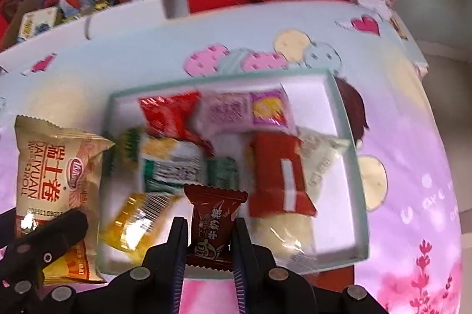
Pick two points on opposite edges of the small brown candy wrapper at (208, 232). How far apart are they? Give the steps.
Actual size ≈ 3.7 cm
Endpoints: (203, 267), (216, 187)
Size in pixels = √((216 - 203)² + (267 - 187)²) = 81 px
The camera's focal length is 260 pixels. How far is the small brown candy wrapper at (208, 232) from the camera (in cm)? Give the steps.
Distance = focal length × actual size / size in pixels = 260 × 3.7 / 81 = 11.9 cm
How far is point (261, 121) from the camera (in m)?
0.27
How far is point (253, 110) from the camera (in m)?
0.27
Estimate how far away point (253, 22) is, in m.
0.36
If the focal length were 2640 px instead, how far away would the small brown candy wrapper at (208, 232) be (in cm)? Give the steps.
Distance = focal length × actual size / size in pixels = 2640 × 3.7 / 81 = 120.6 cm
